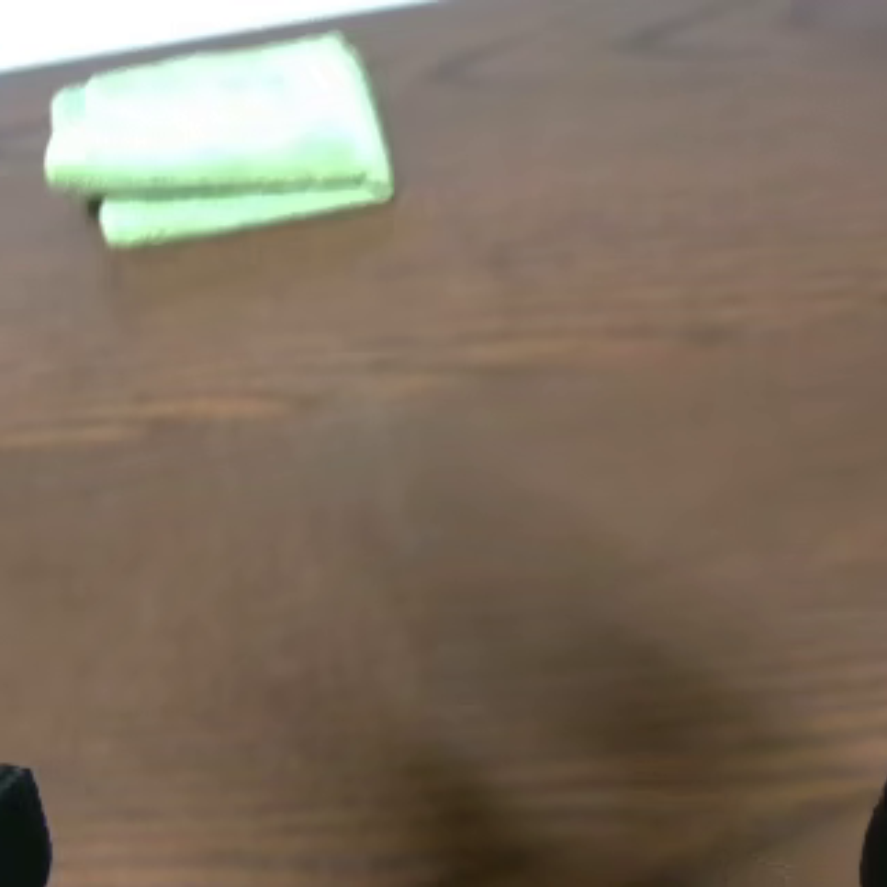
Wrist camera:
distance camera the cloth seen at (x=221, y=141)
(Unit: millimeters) 423
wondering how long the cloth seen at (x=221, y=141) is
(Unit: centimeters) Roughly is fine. 16
